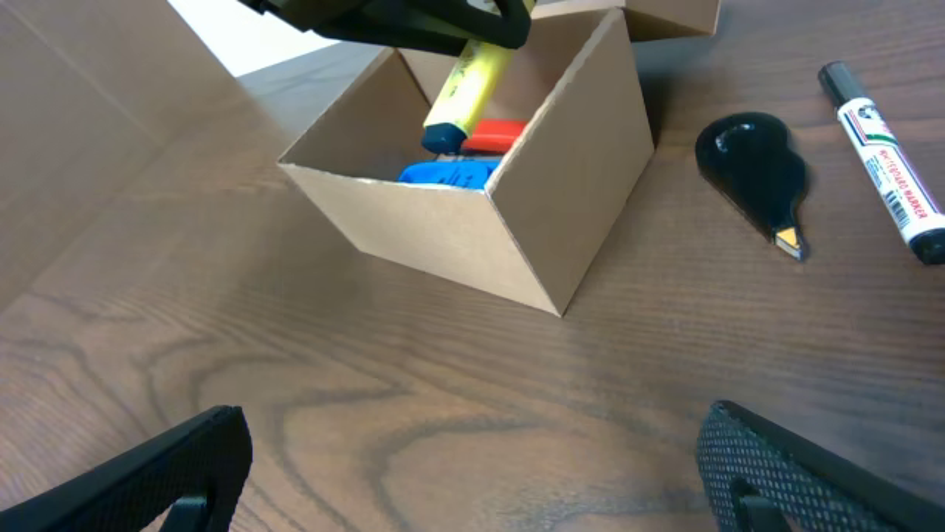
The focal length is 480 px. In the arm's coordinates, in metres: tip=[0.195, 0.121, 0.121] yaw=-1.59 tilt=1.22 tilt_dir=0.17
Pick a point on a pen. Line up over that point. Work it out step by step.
Pen: pixel (907, 198)
Where the gripper would land: below the picture
Offset right in the picture ≈ 0.150 m
Offset up in the picture ≈ 0.121 m
Picture right, in the arm's axes = (cos(yaw), sin(yaw)) = (cos(-1.59), sin(-1.59)) = (-0.019, -1.000)
Picture up, in the arm's axes = (-sin(yaw), cos(yaw)) = (1.000, -0.019)
Move = offset right * picture right + offset up * picture up = 0.150 * (-0.019, -1.000) + 0.121 * (1.000, -0.019) = (0.118, -0.152) m
New position = tip + move = (0.195, 0.121) + (0.118, -0.152) = (0.313, -0.031) m
Distance to move = sqrt(0.118^2 + (-0.152)^2) = 0.192 m
Lined up already (within 0.02 m)? 0.192 >= 0.02, so no
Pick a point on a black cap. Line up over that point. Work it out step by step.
Black cap: pixel (842, 86)
Where the gripper would land: below the picture
Offset right in the picture ≈ 0.166 m
Offset up in the picture ≈ 0.208 m
Picture right, in the arm's axes = (cos(yaw), sin(yaw)) = (cos(-1.59), sin(-1.59)) = (-0.019, -1.000)
Picture up, in the arm's axes = (-sin(yaw), cos(yaw)) = (1.000, -0.019)
Move = offset right * picture right + offset up * picture up = 0.166 * (-0.019, -1.000) + 0.208 * (1.000, -0.019) = (0.205, -0.170) m
New position = tip + move = (0.195, 0.121) + (0.205, -0.170) = (0.400, -0.049) m
Distance to move = sqrt(0.205^2 + (-0.170)^2) = 0.266 m
Lined up already (within 0.02 m)? 0.266 >= 0.02, so no
